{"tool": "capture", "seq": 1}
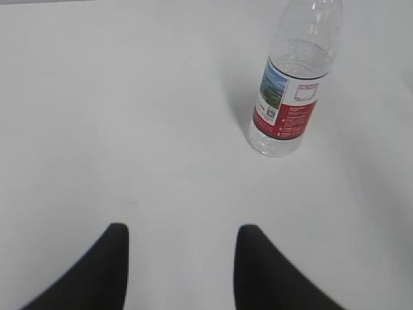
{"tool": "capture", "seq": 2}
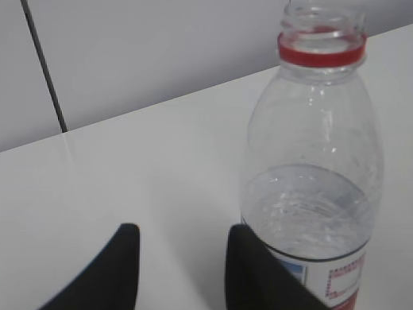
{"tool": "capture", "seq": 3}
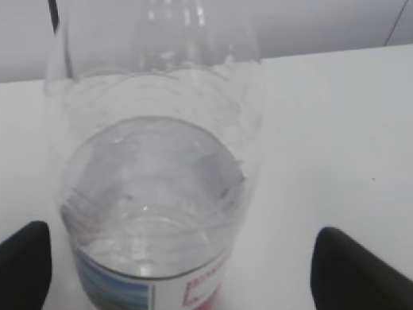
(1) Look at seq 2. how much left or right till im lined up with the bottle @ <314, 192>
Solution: 5.2 cm right.
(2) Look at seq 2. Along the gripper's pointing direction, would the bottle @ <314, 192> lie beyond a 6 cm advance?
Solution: No.
